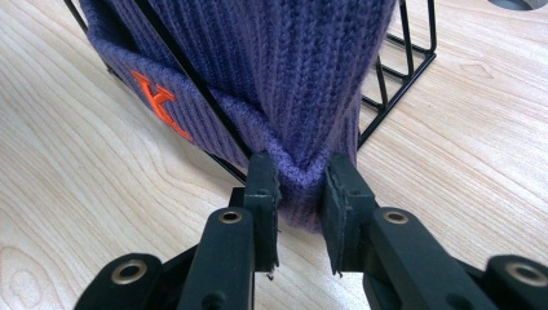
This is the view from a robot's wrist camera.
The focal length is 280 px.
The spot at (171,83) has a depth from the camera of 113 millimeters.
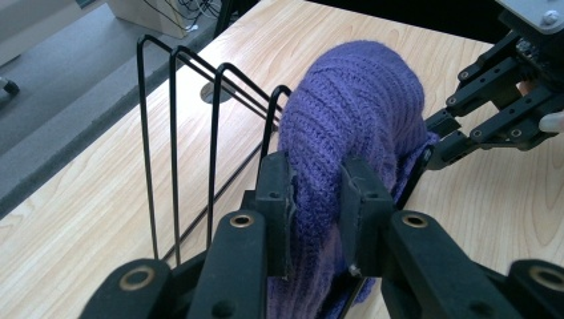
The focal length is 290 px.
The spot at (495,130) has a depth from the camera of 194 millimeters.
